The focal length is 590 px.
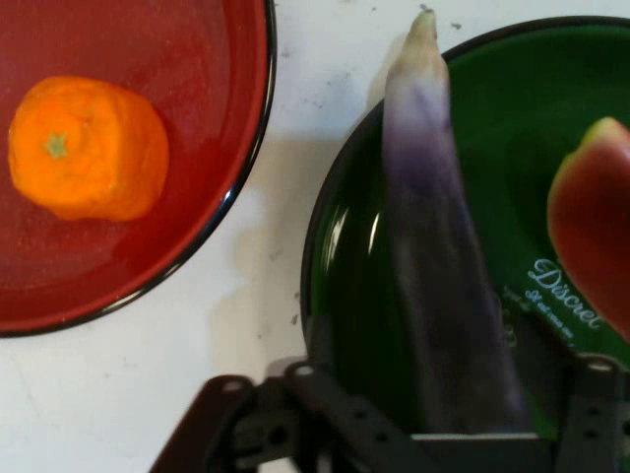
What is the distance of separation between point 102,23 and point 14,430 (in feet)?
0.67

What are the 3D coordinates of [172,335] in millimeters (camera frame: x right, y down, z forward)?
(-69, 48, 289)

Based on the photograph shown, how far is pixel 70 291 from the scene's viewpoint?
11.05 inches

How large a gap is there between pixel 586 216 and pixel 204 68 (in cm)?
18.3

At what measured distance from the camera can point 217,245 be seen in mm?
288

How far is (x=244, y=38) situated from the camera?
0.873ft

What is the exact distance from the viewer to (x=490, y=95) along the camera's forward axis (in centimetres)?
26.2

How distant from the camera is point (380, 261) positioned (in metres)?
0.28

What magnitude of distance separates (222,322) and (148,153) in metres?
0.09

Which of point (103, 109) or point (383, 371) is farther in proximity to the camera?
point (383, 371)

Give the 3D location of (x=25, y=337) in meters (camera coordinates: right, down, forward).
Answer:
(-0.142, 0.050, 0.295)

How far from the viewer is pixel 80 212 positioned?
25.3 centimetres

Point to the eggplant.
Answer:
[437,246]

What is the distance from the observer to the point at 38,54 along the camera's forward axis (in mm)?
294

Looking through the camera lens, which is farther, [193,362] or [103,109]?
[193,362]

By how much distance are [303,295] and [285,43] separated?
0.12 meters

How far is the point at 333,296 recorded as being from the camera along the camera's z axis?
26.6 cm
